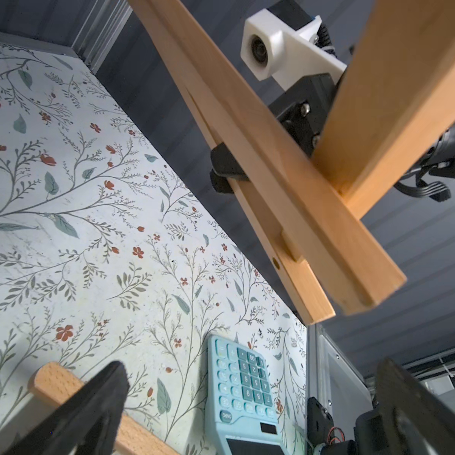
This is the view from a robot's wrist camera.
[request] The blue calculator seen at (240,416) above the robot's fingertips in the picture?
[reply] No.
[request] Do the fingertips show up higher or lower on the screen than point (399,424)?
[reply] Higher.
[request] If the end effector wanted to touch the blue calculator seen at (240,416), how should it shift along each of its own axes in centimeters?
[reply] Left 1.1 cm; down 23.8 cm; forward 11.5 cm.
